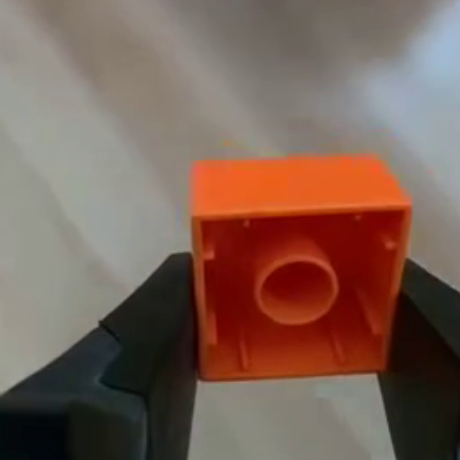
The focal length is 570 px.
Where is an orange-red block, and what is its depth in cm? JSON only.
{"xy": [300, 244], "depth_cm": 8.4}
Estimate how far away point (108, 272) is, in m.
0.24
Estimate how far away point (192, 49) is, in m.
0.23
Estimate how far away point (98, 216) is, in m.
0.24
